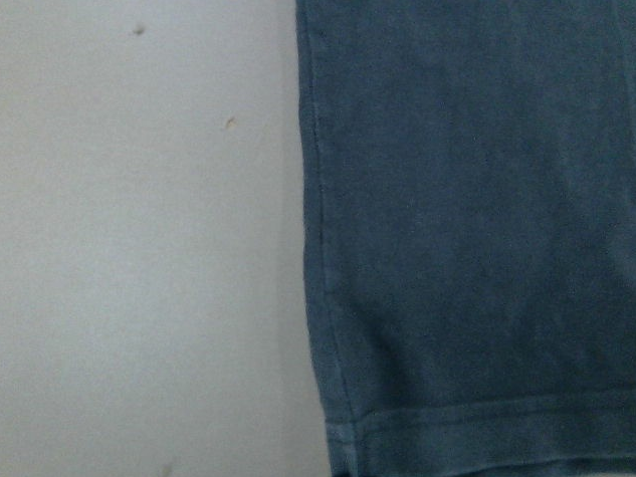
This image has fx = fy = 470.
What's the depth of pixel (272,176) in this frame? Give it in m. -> It's about 0.174 metres away.
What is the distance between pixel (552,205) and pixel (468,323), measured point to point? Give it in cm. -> ~6.1 centimetres
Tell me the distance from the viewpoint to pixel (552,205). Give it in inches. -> Somewhere near 7.4 inches.
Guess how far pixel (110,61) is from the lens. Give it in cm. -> It's about 17.6 centimetres away.
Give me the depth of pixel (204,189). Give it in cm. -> It's about 17.0 centimetres away.
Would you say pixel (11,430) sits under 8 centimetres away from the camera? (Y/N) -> N
